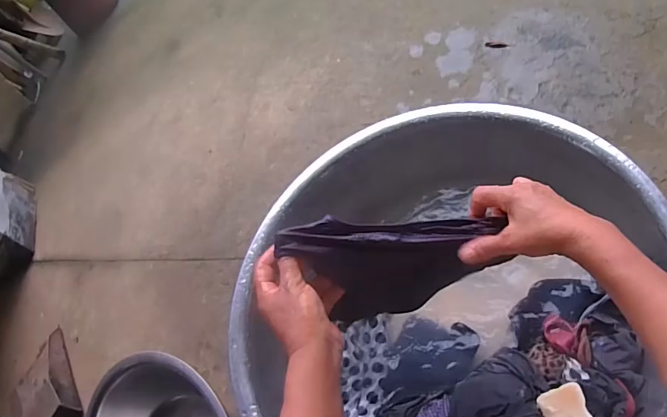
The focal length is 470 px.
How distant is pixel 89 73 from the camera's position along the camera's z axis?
1.827 m

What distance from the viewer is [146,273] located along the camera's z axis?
3.539 ft

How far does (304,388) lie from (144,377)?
1.978 feet

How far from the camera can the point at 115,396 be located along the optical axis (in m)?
0.830

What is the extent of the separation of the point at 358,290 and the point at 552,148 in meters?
0.354

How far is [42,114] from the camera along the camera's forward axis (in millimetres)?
1903

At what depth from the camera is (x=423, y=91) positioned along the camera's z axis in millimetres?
1008

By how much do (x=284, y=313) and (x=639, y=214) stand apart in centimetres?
48.2

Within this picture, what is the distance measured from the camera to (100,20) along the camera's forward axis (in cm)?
200.7

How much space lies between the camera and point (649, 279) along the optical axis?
1.002 ft

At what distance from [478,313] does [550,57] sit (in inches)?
24.50

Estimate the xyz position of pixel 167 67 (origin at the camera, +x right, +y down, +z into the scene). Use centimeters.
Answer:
(-59.5, -47.7, 150.1)

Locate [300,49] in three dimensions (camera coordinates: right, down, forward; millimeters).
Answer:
(-105, -424, 1220)

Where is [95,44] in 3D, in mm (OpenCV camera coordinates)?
(-1203, -777, 1972)

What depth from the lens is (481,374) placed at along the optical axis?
62.5cm

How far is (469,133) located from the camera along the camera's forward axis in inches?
27.07
